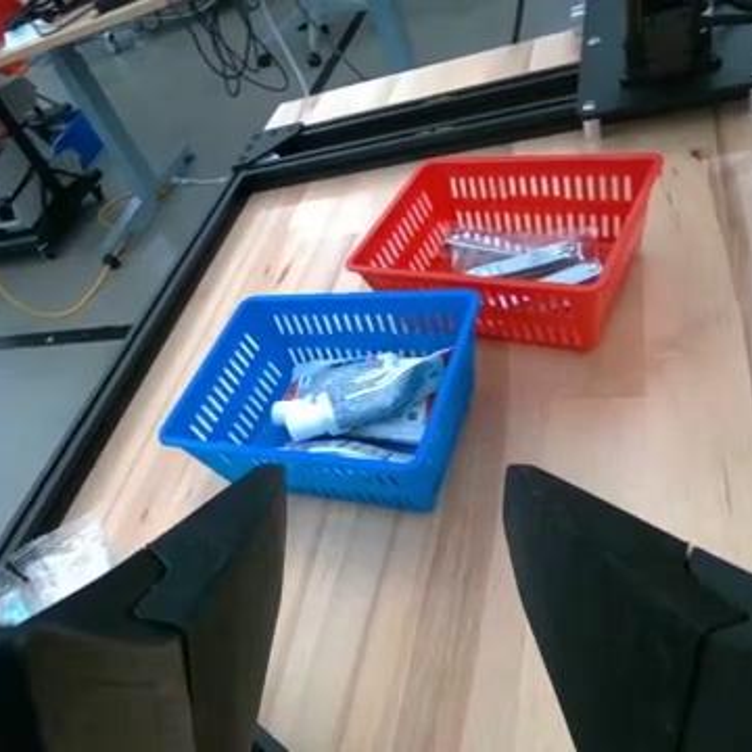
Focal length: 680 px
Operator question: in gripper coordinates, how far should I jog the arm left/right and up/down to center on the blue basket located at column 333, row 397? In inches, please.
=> Left: 0.5 in / down: 3.1 in
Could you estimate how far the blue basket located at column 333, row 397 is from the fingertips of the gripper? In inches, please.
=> Approximately 10.2 in
